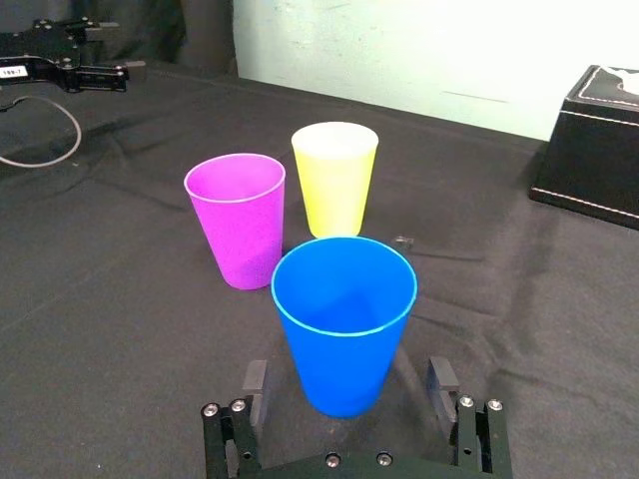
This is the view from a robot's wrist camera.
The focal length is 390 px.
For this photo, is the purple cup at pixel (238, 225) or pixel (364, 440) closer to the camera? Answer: pixel (364, 440)
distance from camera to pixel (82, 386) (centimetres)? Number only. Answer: 23
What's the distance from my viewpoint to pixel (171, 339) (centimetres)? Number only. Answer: 25
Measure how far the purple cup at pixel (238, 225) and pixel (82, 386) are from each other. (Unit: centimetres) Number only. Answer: 13
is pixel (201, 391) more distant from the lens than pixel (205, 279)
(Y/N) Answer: N
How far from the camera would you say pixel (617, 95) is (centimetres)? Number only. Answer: 32
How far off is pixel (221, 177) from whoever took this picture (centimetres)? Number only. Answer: 28
